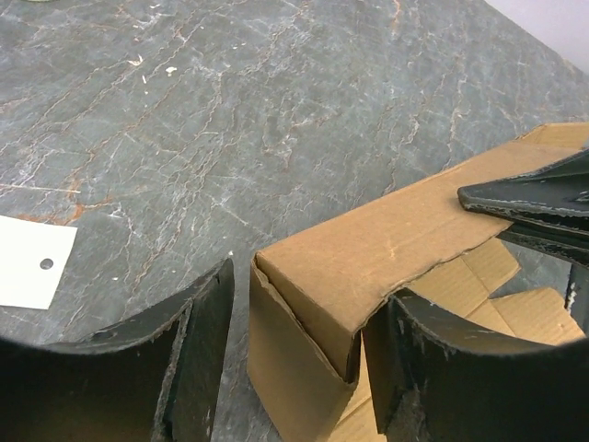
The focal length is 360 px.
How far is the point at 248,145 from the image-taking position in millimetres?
260

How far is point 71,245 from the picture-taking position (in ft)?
0.619

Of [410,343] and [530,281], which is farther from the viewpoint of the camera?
[530,281]

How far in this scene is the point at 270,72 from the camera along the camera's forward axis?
0.306m

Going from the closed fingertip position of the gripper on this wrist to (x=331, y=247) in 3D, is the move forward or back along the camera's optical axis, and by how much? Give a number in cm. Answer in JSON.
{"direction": "back", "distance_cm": 2.5}

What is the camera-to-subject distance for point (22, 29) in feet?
0.808

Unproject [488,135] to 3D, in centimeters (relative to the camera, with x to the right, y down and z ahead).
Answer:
(19.1, -8.8, 36.5)

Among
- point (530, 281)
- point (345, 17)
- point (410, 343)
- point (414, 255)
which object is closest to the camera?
point (410, 343)

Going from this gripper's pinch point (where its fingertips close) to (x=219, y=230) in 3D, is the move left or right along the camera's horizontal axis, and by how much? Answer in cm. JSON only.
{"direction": "left", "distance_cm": 4.7}

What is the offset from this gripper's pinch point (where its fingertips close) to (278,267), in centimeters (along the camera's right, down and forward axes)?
(-0.5, -0.5, -3.4)

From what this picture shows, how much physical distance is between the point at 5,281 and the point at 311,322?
0.519 ft

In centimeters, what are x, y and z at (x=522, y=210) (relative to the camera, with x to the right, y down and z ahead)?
(7.8, -0.4, 12.5)

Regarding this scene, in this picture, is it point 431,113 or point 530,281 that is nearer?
point 530,281

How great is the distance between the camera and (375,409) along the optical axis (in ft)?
0.381

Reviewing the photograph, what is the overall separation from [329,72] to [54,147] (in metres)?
0.230

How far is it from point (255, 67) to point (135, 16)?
103 mm

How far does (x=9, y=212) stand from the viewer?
18.7 centimetres

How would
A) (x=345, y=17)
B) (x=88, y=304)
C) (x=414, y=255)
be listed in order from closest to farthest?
(x=414, y=255)
(x=88, y=304)
(x=345, y=17)

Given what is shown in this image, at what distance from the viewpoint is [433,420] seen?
7.0 cm

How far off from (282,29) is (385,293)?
1.035 feet

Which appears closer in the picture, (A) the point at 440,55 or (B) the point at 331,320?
(B) the point at 331,320

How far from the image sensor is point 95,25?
0.270 meters

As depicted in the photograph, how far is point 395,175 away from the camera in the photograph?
293 mm

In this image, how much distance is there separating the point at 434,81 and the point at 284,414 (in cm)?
36.1

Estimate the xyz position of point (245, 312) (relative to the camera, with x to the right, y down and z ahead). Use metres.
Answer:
(-0.031, 0.051, 0.201)

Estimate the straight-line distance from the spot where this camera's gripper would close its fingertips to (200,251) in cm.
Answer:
8.2

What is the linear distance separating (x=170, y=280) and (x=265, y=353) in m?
0.080
